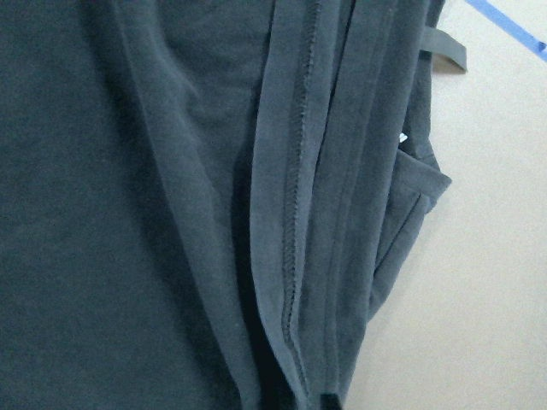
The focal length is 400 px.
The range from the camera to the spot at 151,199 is 16.9 cm.
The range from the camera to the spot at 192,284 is 16.7 cm.
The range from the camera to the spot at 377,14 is 20.3 cm.
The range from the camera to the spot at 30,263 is 15.5 cm.
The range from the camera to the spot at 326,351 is 17.7 cm.
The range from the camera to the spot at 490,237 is 23.3 cm.
